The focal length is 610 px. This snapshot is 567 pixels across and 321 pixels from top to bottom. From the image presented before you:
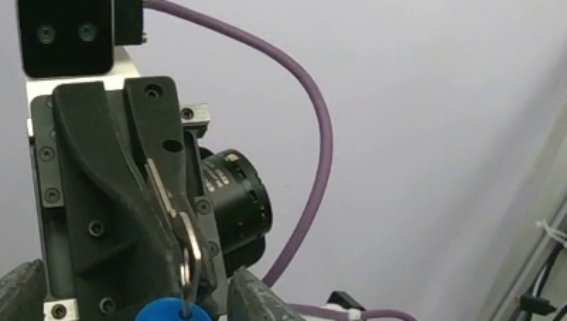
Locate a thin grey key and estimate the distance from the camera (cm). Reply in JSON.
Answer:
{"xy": [164, 207], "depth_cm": 18.8}

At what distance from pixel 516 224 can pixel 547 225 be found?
0.082m

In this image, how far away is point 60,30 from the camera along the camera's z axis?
0.854 feet

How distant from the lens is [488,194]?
2.702ft

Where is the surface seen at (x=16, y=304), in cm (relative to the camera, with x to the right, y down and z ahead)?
(-5.2, 2.8, 11.0)

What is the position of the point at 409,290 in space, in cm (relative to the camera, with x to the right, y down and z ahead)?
(16.1, 17.2, 84.0)

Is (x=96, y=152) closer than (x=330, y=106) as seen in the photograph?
Yes

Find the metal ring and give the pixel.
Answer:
(188,266)

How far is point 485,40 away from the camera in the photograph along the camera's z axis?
30.96 inches

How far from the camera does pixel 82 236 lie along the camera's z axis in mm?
223

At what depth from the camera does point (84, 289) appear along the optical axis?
0.715ft

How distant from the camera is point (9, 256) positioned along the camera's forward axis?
775 millimetres

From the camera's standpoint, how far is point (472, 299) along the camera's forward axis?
0.849 metres

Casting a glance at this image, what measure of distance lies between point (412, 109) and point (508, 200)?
170 millimetres

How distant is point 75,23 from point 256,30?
50.3 cm

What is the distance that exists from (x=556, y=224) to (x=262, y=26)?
403 millimetres

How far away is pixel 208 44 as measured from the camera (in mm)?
754

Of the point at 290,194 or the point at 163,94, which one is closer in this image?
the point at 163,94
